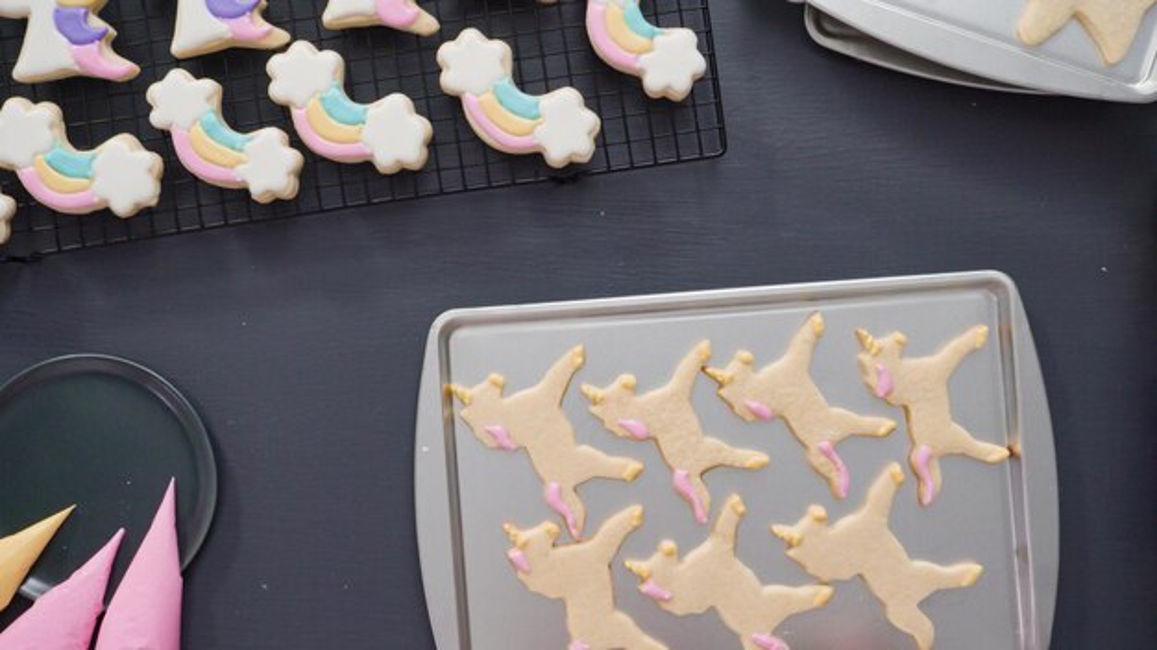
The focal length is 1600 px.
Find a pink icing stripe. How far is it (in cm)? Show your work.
Pixel: (58, 196)
Opposite edges: (17, 176), (97, 209)
Size in the image = √((97 - 17)² + (209 - 176)²) = 87 px
True size ≈ 5.0 cm
Distance = focal length · true size / size in the image = 1600 · 5.0 / 87 = 92.0 cm
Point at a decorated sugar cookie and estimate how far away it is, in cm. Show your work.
Pixel: (542, 436)
Opposite edges: (487, 379), (586, 481)
Size in the image = √((586 - 487)² + (481 - 379)²) = 142 px
True size ≈ 8.2 cm
Distance = focal length · true size / size in the image = 1600 · 8.2 / 142 = 92.4 cm
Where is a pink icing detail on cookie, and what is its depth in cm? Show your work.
Pixel: (494, 128)
Opposite edges: (462, 102), (535, 150)
Size in the image = √((535 - 462)² + (150 - 102)²) = 87 px
True size ≈ 5.0 cm
Distance = focal length · true size / size in the image = 1600 · 5.0 / 87 = 92.0 cm
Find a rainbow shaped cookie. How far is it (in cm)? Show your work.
Pixel: (512, 106)
Opposite edges: (438, 50), (590, 157)
Size in the image = √((590 - 438)² + (157 - 50)²) = 186 px
True size ≈ 10.6 cm
Distance = focal length · true size / size in the image = 1600 · 10.6 / 186 = 91.2 cm
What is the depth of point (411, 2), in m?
0.92
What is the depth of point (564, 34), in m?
0.94
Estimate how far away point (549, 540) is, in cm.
92.3
